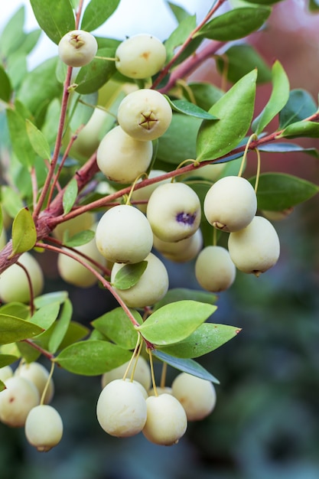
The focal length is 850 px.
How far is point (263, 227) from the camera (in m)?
0.16
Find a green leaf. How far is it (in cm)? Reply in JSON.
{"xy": [229, 120], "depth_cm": 16.2}
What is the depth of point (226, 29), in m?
0.19
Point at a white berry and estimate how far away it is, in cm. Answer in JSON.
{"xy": [255, 246], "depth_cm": 16.2}
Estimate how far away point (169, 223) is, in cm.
16.3
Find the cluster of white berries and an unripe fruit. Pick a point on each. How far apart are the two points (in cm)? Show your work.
Cluster of white berries: at (151, 404), depth ≈ 16.4 cm
Unripe fruit: at (122, 408), depth ≈ 15.4 cm
Gap in the image plane ≈ 0.5 cm
Depth gap = 16.4 - 15.4 = 1.0 cm
Distance = sqrt(gap in the image plane^2 + depth gap^2) = sqrt(0.5^2 + 1.0^2) = 1.1 cm
